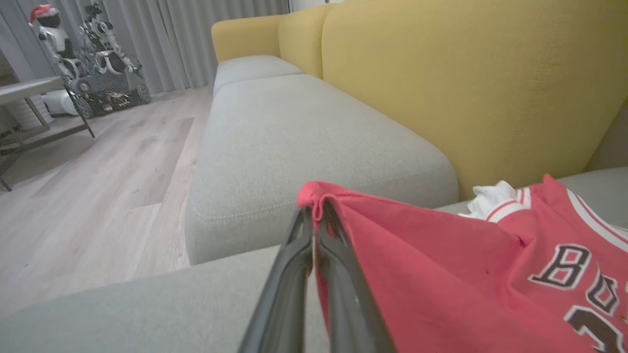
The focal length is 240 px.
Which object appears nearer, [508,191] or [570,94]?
[508,191]

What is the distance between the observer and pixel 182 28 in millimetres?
2730

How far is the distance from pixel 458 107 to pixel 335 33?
786 millimetres

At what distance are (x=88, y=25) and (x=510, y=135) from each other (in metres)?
3.47

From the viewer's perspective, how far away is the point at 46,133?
1.99 m

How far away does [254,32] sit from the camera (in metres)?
2.22

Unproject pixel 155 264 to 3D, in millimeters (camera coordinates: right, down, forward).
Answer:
(-507, 248, 751)

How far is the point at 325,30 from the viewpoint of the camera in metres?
1.17

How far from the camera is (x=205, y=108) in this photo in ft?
7.18

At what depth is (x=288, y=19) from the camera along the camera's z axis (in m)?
1.84

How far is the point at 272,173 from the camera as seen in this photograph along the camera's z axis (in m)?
0.45

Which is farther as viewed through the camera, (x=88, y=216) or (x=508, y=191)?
(x=88, y=216)

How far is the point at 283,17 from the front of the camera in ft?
6.96

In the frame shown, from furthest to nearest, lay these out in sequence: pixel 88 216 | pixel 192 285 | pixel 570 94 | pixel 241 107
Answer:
pixel 88 216, pixel 241 107, pixel 570 94, pixel 192 285

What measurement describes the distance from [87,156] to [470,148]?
2052mm

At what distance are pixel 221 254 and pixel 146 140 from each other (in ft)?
5.40

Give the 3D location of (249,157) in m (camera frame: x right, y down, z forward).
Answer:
(-0.135, -0.063, 0.502)

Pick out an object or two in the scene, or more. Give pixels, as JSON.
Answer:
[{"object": "red jersey", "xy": [441, 275]}]
